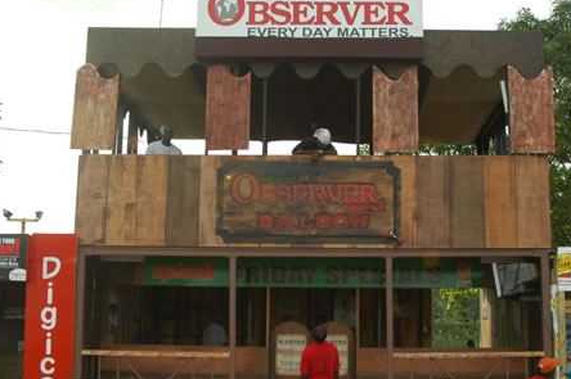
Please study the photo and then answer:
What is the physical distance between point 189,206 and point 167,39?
8.36 ft

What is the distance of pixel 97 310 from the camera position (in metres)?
12.2

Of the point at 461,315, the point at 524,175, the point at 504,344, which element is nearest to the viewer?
the point at 524,175

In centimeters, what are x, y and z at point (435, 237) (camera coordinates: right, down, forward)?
(211, 67, 1089)

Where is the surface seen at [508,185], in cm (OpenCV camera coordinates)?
(317, -6, 1094)

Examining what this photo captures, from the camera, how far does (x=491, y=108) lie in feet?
44.9

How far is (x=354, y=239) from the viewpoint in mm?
10991

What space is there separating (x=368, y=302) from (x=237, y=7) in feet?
19.9

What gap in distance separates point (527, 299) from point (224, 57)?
5894 mm

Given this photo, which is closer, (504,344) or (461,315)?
(504,344)

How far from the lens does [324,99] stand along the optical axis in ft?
46.0

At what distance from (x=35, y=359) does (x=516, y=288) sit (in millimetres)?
7300

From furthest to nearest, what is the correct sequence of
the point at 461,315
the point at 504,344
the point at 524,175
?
the point at 461,315
the point at 504,344
the point at 524,175

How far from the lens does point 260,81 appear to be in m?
13.3

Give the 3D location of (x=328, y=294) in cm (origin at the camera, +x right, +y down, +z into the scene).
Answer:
(83, 203, 1495)

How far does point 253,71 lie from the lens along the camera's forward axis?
1168 cm

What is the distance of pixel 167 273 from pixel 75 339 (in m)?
1.64

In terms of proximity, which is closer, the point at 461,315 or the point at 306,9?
the point at 306,9

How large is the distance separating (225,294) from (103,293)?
3270 millimetres

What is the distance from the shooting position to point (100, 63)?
38.7 ft

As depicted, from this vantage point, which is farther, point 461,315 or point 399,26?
point 461,315

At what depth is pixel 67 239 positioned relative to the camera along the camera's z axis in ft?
37.2

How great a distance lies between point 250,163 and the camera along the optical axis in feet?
36.9
